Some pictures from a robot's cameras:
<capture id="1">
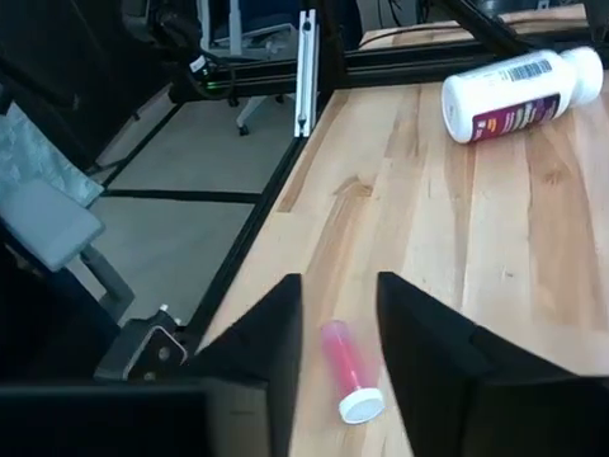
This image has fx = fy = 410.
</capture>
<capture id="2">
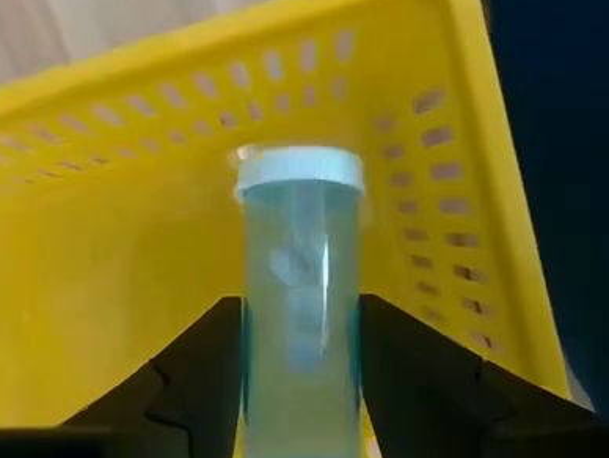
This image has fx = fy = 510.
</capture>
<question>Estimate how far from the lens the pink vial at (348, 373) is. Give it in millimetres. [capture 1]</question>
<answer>Roughly 256 millimetres.</answer>
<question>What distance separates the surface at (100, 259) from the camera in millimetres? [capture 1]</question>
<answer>Its depth is about 849 millimetres.</answer>
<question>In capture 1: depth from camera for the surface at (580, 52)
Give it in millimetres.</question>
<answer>It's roughly 372 millimetres from the lens.</answer>
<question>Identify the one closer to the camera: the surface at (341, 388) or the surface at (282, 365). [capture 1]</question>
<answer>The surface at (282, 365) sits closer.</answer>
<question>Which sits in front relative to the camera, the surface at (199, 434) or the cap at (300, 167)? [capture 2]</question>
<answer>The surface at (199, 434) is the nearer one.</answer>
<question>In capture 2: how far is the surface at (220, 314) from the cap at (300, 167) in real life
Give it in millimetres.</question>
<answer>Roughly 32 millimetres in a straight line.</answer>
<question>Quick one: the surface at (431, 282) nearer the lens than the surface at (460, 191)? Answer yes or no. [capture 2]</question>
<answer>No</answer>
